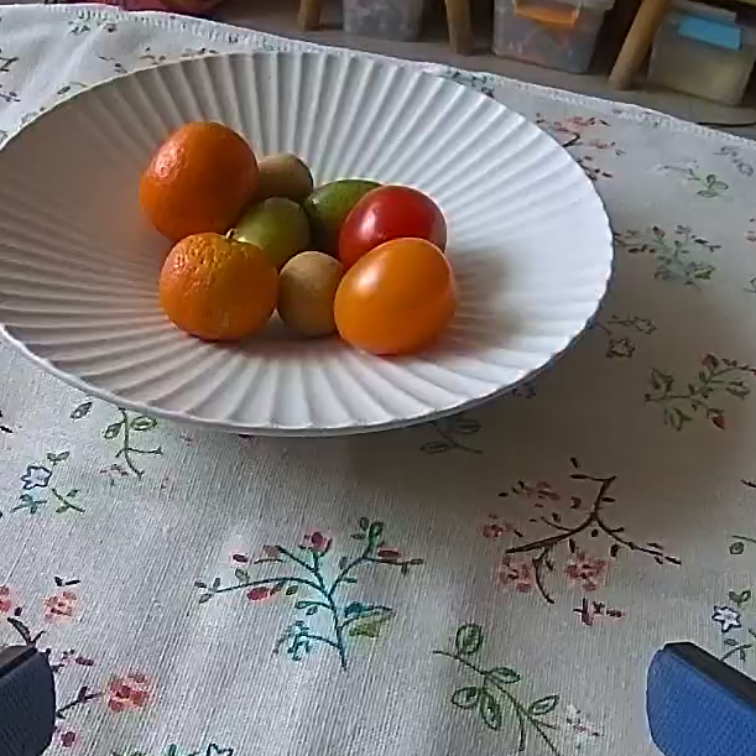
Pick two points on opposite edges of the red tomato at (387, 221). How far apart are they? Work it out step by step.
Actual size ≈ 3.2 cm
Endpoints: (340, 232), (440, 210)
Apparent size = √((440 - 340)² + (232 - 210)²) = 102 px
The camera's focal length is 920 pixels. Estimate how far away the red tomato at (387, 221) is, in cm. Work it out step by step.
Depth = focal length · actual size / apparent size = 920 · 3.2 / 102 = 28.9 cm
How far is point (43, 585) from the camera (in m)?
0.230
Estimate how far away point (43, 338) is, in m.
0.238
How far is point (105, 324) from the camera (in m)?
0.262
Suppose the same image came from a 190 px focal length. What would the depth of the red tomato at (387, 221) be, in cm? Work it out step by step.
Depth = focal length · actual size / apparent size = 190 · 3.2 / 102 = 6.0 cm
